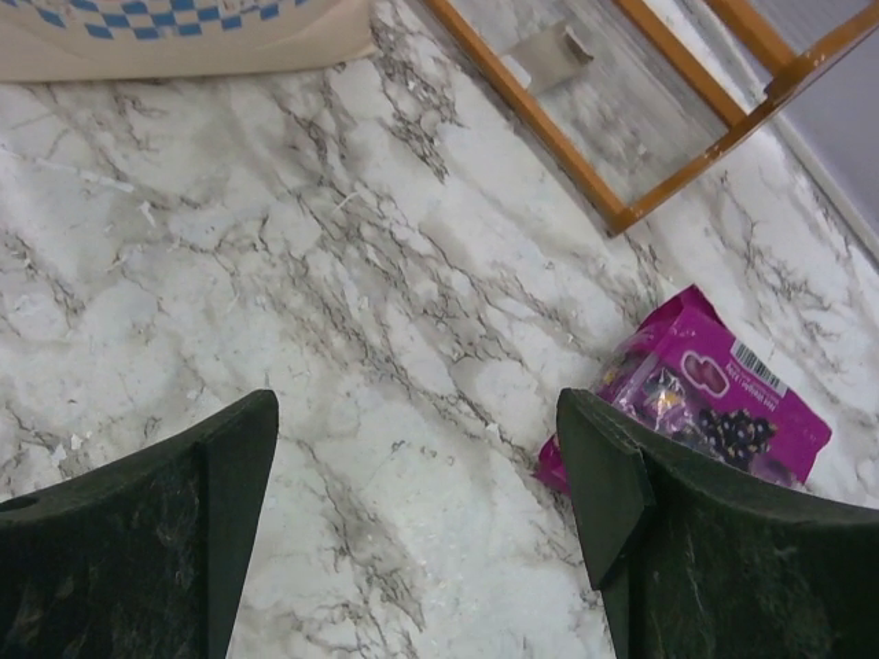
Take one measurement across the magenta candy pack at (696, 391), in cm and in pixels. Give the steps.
Real size: about 13.1 cm
Endpoints: (637, 331), (790, 485)
Apparent size = sqrt((790 - 637)^2 + (485 - 331)^2) = 217 px
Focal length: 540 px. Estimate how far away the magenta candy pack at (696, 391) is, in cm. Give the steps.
Depth = focal length * real size / apparent size = 540 * 13.1 / 217 = 32.6 cm
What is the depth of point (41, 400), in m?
0.315
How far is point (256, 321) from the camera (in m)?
0.355
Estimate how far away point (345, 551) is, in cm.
32.6
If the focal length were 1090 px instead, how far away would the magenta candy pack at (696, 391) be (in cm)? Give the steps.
Depth = focal length * real size / apparent size = 1090 * 13.1 / 217 = 65.8 cm
